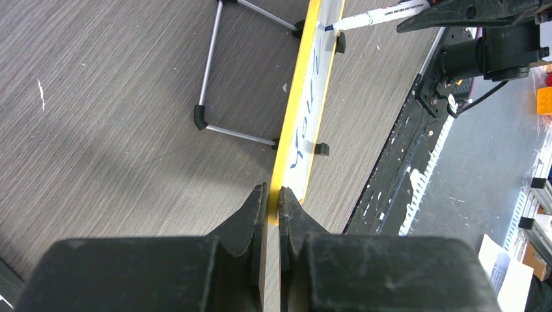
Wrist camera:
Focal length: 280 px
If I wanted my jaws lined up with the marker, how far would I slide sideways, in centimeters? Positive means right.
Answer: +7.6
How far is the marker beyond where the jaws currently end, along the gripper axis, in centimeters?
Answer: 12.3
Robot, how far are your fingertips from the whiteboard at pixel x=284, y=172, in centimeters?
Answer: 1.7
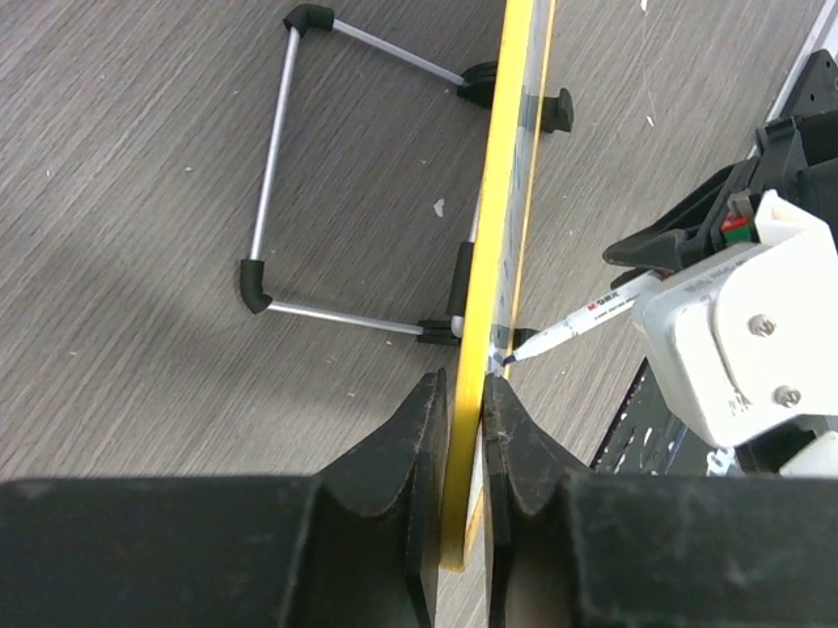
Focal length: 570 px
If I wanted my jaws lined up with the marker, how far would I slide sideways, in centimeters? Use signs: + is right.
Answer: +6.7
How far is the marker beyond where the jaws currently end, along the gripper axis, in centimeters?
Answer: 8.3
Robot, how far are your fingertips from the board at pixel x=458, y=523, in centimeters?
Answer: 4.4
